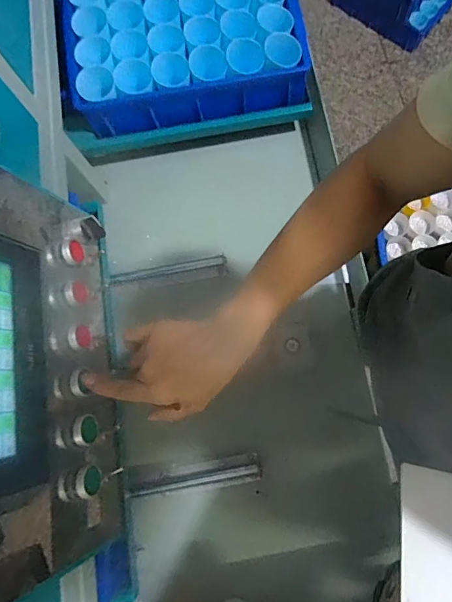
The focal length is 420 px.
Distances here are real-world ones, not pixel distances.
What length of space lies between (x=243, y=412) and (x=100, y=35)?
0.694 m

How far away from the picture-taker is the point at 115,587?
62.5 centimetres

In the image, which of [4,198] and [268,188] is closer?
[4,198]

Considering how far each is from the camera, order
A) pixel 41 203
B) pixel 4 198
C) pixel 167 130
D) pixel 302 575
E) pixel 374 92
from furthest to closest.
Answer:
pixel 374 92 → pixel 167 130 → pixel 302 575 → pixel 41 203 → pixel 4 198

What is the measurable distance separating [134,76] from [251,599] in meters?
0.857

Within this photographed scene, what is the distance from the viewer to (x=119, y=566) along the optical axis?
64.0 centimetres

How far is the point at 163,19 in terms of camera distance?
0.718 meters

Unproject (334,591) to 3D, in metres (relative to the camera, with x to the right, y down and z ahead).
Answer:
(0.172, 0.438, 0.655)

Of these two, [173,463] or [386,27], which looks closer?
[173,463]

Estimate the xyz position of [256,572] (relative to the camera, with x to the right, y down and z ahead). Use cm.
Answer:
(5.5, 42.0, 68.1)

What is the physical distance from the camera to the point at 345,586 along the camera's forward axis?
65.4cm

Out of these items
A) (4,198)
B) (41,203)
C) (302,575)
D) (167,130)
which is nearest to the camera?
(4,198)

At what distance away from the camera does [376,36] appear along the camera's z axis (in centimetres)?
143.1

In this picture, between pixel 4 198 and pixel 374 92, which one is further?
pixel 374 92

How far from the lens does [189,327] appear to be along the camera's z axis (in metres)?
0.404

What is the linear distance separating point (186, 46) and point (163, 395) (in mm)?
604

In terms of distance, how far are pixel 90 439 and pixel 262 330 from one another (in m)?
0.189

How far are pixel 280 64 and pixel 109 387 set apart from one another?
1.892ft

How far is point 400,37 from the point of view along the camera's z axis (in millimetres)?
1427

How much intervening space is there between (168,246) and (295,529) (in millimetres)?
535

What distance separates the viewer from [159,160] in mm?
808

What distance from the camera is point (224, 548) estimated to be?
2.260ft

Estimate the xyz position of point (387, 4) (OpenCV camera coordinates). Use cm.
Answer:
(54.8, -99.7, 132.1)
